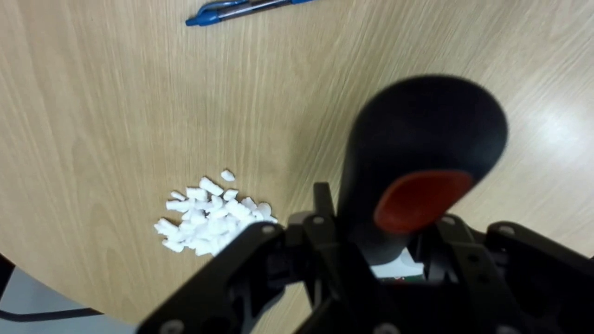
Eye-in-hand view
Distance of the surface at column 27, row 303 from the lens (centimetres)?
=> 100.9 cm
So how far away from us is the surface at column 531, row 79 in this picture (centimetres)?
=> 31.4 cm
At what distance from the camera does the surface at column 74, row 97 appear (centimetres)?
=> 32.4 cm
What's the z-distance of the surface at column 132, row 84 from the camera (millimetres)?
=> 314 mm
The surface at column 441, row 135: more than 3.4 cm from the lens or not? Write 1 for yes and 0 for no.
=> 1
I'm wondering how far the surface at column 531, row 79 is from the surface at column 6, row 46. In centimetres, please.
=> 46.4 cm
